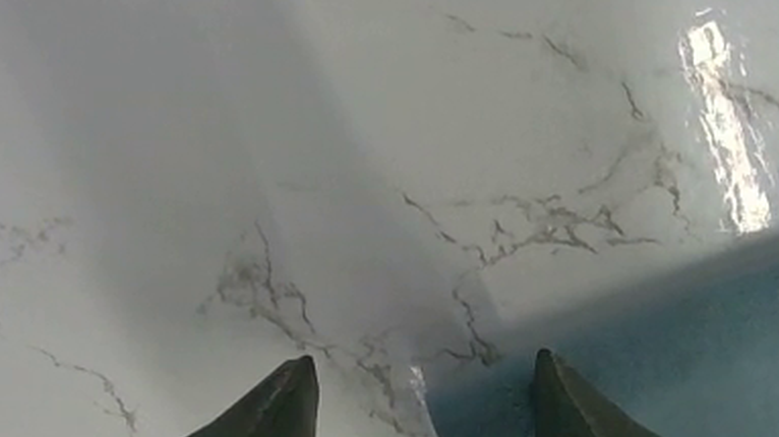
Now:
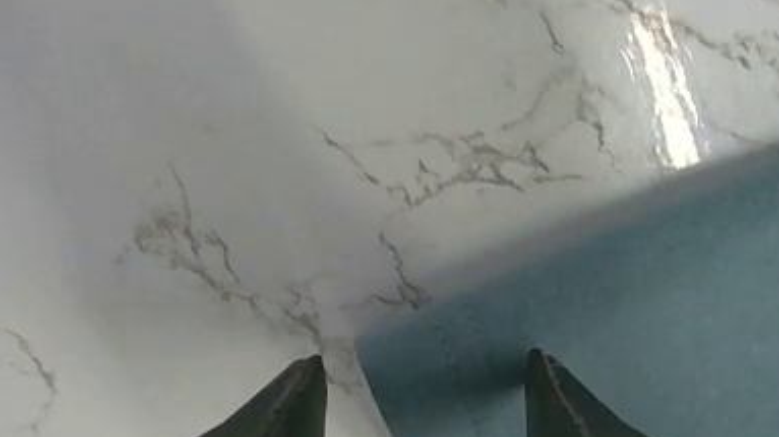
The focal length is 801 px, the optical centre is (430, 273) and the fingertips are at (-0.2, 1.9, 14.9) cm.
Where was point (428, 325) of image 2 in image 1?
[500, 384]
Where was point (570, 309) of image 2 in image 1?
[642, 373]
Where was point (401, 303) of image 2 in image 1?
[472, 358]
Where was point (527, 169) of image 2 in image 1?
[602, 232]
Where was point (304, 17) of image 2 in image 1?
[389, 82]
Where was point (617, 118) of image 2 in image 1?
[693, 184]
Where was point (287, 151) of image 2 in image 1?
[368, 209]
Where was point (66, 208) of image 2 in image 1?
[154, 259]
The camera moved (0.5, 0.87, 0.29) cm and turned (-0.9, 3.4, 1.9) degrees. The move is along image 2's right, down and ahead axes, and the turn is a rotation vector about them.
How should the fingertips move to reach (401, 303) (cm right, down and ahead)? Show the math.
In image 1: (472, 358)
Lens distortion: small
Corrected for the turn = (472, 358) rotated by (0.9, -3.4, -1.9) degrees = (427, 345)
Shift in y = 345 - 303 = 42 px
Pixels from centre = 345 - 273 = 72 px
Depth = (focal length * move down - pixels from centre * move ahead) / shift = (801 * 0.87 - 72 * 0.29) / 42 = (696.87 - 20.88) / 42 = 675.99 / 42 = 16.1 cm
Right of the camera = (x - centre x) * depth / focal length = (401 - 430) * 16.1 / 801 = -0.6 cm
Down from the camera = (y - centre y) * depth / focal length = (303 - 273) * 16.1 / 801 = 0.6 cm
Offset = (right, down, depth) - fingertips = (-0.6, 0.6, 16.1) - (-0.2, 1.9, 14.9) = (-0.4, -1.3, 1.2) cm
Is that point where the fingertips would close? no
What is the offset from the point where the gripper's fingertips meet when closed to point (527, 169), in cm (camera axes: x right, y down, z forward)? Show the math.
In image 1: (602, 232)
Lens distortion: small
Corrected for the turn = (602, 232) rotated by (0.9, -3.4, -1.9) degrees = (551, 215)
Shift in y = 215 - 169 = 46 px
Pixels from centre = 215 - 273 = -58 px
Depth = (focal length * move down - pixels from centre * move ahead) / shift = (801 * 0.87 - (-58) * 0.29) / 46 = (696.87 - (-16.82)) / 46 = 713.69 / 46 = 15.5 cm
Right of the camera = (x - centre x) * depth / focal length = (527 - 430) * 15.5 / 801 = 1.9 cm
Down from the camera = (y - centre y) * depth / focal length = (169 - 273) * 15.5 / 801 = -2.0 cm
Offset = (right, down, depth) - fingertips = (1.9, -2.0, 15.5) - (-0.2, 1.9, 14.9) = (2.1, -3.9, 0.6) cm
Is that point where the fingertips would close? no
